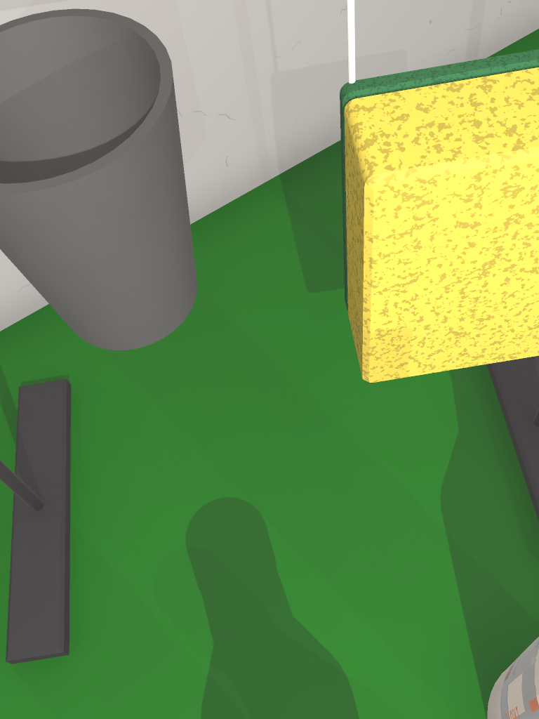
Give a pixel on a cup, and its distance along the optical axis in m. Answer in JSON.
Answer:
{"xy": [107, 208], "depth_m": 0.181}

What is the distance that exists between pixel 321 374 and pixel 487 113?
275mm

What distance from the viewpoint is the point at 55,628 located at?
0.385m

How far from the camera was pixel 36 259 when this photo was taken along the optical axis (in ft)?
0.642

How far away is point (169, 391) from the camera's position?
0.463 meters

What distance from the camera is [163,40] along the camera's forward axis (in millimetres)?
412

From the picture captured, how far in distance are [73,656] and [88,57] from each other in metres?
0.301

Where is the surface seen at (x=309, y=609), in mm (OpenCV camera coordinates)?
(21, 128, 388)

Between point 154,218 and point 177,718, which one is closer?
point 154,218

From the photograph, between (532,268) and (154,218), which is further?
(532,268)

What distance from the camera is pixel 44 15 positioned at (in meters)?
0.201

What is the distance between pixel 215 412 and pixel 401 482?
116mm

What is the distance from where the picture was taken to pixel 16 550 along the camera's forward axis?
1.340 ft

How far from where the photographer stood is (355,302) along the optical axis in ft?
0.835

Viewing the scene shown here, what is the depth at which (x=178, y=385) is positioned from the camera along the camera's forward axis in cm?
46.4

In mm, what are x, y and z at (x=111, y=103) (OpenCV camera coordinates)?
(-46, -74, 220)

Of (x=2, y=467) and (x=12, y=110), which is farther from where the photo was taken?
(x=2, y=467)

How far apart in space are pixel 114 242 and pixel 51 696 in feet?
0.923
